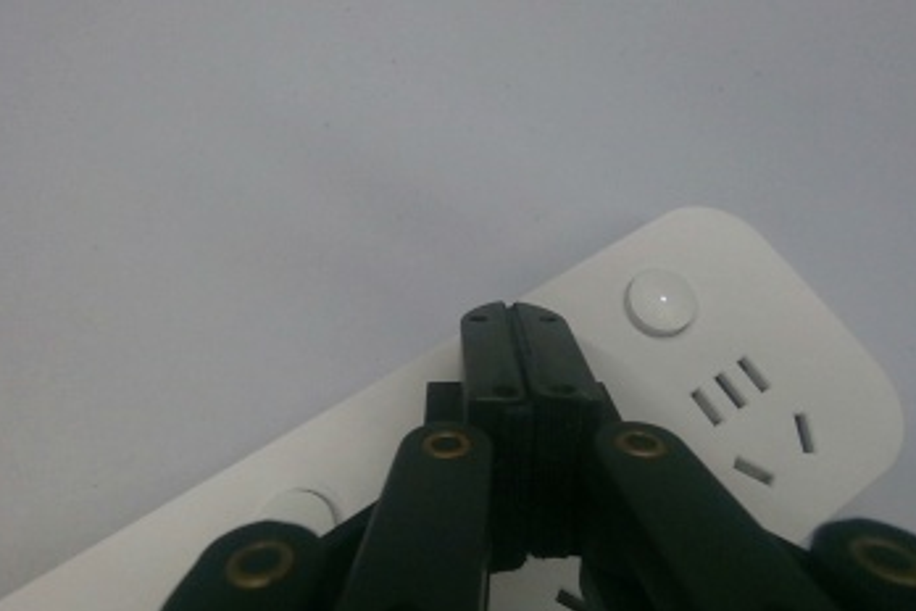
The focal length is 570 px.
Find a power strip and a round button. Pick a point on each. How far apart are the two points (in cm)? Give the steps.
Power strip: at (796, 354), depth ≈ 11.4 cm
Round button: at (661, 301), depth ≈ 11.6 cm
Gap in the image plane ≈ 2.8 cm
Depth gap = 11.6 − 11.4 = 0.2 cm
Total distance = √(gap in the image plane² + depth gap²) = √(2.8² + 0.2²) = 2.8 cm
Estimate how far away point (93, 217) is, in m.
0.154
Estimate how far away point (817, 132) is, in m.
0.177
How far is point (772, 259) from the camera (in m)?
0.123
